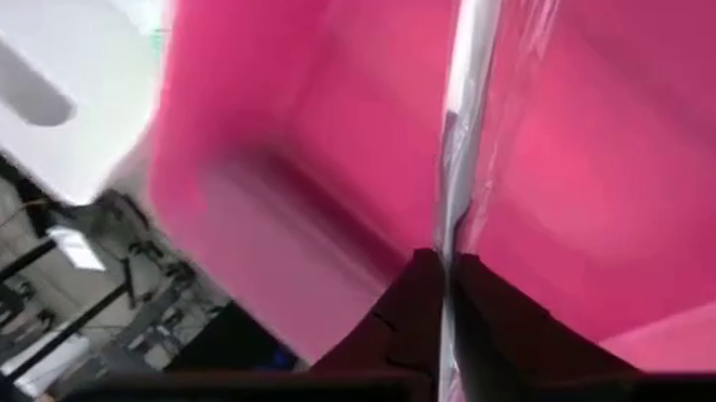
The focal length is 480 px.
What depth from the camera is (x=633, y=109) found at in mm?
131

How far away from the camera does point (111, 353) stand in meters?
2.509

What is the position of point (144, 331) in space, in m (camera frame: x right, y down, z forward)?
(-1.107, 0.680, 2.627)

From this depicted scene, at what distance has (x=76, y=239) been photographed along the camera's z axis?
2.920 meters

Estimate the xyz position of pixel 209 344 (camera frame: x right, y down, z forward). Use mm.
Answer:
(-705, 690, 2394)

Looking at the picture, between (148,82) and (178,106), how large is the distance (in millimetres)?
79

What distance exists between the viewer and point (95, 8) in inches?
8.57

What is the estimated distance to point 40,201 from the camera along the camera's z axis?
2.856 meters

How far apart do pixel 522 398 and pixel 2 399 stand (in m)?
3.131

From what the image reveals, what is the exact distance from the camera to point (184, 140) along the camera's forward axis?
0.167 metres

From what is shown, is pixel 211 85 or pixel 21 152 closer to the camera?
pixel 211 85

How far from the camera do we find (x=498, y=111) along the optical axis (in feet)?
0.511

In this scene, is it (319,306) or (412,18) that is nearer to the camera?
(412,18)

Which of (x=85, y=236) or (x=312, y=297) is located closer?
(x=312, y=297)

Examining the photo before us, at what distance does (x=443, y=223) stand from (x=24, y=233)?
12.159 feet

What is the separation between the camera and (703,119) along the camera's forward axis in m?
0.123

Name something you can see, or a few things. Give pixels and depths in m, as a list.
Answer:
- wrapped toothbrush (475, 80): 0.099 m

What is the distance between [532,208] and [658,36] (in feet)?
0.236
